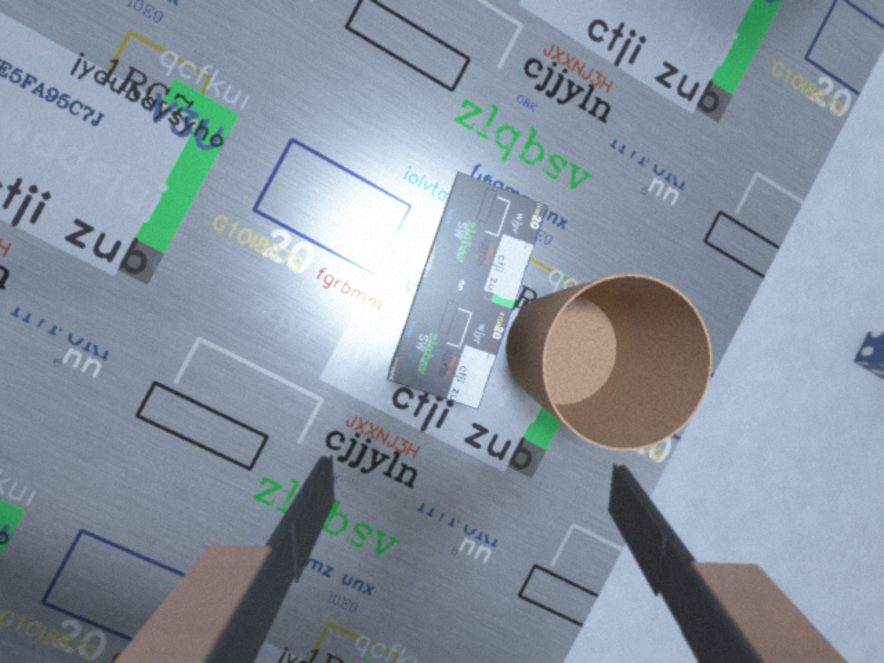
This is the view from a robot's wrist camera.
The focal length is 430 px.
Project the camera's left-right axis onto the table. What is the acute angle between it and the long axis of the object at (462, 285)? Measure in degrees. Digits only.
71

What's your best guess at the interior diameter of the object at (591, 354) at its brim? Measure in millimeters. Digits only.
92

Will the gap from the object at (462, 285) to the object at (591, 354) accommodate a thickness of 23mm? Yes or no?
No

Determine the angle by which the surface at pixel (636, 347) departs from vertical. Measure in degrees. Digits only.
4

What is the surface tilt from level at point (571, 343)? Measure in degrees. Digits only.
0

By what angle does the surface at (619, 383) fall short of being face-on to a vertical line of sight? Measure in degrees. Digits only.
86

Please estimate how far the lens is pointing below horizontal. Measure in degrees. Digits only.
84

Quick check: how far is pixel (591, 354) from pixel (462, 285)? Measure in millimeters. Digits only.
132

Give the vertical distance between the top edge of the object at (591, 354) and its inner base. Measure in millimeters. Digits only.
93

